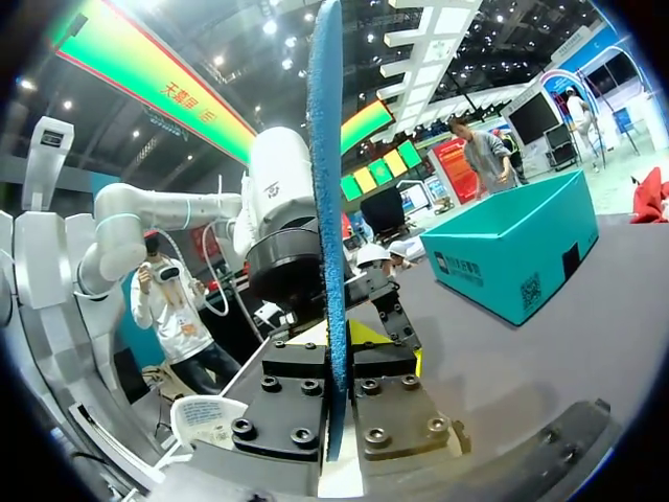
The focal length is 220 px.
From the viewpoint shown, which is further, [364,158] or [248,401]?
[364,158]

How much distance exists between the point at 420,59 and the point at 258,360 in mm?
8000

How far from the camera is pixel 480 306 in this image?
1.092ft

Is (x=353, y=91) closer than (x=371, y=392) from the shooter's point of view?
No

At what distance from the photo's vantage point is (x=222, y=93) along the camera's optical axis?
169.04 inches

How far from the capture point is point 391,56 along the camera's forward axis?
4.90 m

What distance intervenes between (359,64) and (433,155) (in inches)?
153.98

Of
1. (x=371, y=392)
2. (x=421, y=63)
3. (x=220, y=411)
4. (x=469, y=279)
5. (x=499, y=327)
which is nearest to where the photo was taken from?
(x=371, y=392)

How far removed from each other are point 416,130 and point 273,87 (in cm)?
554.8

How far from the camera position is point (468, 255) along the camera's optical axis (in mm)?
320

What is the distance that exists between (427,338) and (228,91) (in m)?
6.49

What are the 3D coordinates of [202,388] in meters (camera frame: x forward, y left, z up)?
(0.943, 0.825, -0.899)

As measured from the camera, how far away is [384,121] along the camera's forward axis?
689.3 centimetres

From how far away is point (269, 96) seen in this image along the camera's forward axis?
5132 millimetres

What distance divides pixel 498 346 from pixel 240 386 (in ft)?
1.85

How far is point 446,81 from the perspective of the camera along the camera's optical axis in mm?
5846

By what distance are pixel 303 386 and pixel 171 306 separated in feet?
4.58

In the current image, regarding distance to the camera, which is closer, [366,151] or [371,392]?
[371,392]

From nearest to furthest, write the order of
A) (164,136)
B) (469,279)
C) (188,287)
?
(469,279) < (188,287) < (164,136)

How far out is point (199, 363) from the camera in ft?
3.29

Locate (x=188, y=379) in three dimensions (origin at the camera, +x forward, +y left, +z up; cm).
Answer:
(92.1, 89.9, -83.4)

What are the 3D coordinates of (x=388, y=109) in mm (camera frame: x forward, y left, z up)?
(6683, -1799, 4645)

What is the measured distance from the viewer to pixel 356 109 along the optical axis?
21.976 feet
